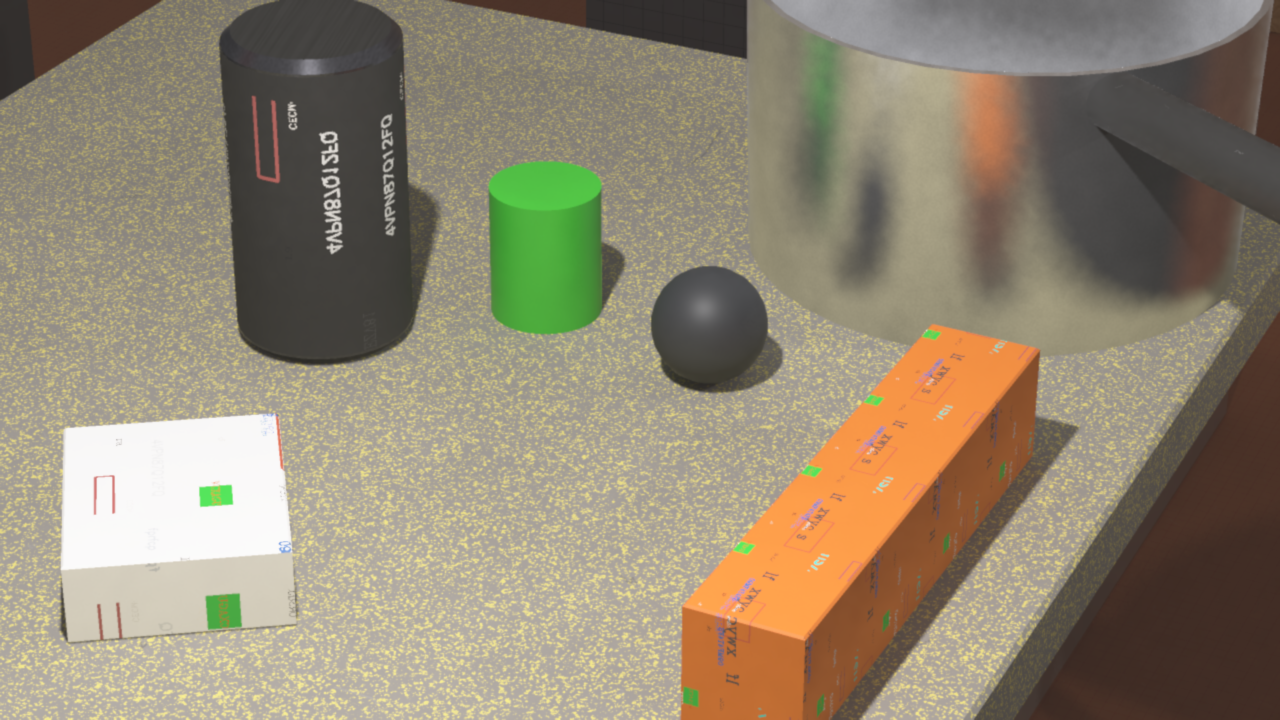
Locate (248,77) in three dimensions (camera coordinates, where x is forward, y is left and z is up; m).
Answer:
(1.108, 0.138, 0.100)

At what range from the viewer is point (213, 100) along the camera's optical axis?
53.80 inches

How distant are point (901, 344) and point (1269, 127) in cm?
249.8

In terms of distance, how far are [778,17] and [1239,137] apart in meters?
0.20

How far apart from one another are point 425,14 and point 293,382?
349mm

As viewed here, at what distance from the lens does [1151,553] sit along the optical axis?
2.79 m

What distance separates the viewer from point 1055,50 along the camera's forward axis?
1308mm

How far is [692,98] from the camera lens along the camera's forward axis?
1370mm

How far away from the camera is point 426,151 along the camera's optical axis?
132.2 cm

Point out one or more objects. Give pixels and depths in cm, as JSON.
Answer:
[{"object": "box", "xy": [175, 528], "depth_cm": 100.5}, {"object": "can", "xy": [318, 178], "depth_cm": 112.0}]

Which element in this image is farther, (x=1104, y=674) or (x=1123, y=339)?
(x=1104, y=674)

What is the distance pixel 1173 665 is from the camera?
2636 millimetres

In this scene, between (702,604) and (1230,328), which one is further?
(1230,328)

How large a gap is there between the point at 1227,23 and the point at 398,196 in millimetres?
341

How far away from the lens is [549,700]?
38.31 inches

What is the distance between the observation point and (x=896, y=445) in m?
1.02

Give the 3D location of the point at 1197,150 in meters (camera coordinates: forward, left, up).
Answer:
(1.036, -0.184, 0.069)

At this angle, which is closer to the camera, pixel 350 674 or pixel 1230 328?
pixel 350 674
